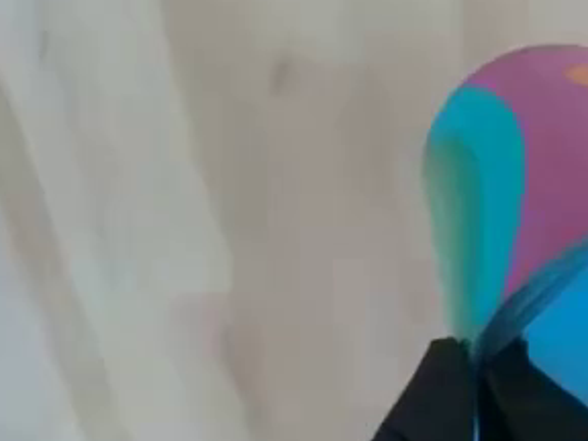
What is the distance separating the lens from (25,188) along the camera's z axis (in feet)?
1.237

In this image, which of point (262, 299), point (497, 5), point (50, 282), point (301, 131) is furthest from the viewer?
point (50, 282)

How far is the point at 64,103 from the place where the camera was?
1.185ft

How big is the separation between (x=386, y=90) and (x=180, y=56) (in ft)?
0.337

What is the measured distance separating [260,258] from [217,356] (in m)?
0.063

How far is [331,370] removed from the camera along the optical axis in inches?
14.01

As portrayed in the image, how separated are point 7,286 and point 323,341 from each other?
0.181m

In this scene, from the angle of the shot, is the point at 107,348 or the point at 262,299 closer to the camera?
the point at 262,299

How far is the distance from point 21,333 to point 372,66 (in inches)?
9.83

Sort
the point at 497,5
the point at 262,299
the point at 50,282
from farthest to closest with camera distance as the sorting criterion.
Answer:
the point at 50,282, the point at 262,299, the point at 497,5

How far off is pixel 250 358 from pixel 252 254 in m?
0.060

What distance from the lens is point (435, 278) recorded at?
331 millimetres

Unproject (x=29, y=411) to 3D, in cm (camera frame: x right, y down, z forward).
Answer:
(-15.4, 11.4, 41.0)

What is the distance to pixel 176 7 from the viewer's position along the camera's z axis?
336 mm

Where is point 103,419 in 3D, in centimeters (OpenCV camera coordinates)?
(-11.0, 11.7, 39.9)

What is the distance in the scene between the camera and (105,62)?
1.150 ft

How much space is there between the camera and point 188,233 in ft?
1.180

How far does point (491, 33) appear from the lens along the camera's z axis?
0.300m

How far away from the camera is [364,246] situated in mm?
337

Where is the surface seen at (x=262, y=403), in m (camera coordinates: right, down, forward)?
(-0.017, 0.102, 0.371)

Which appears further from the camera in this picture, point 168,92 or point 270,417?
point 270,417

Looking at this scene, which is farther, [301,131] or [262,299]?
[262,299]

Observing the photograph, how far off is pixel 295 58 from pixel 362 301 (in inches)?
4.96
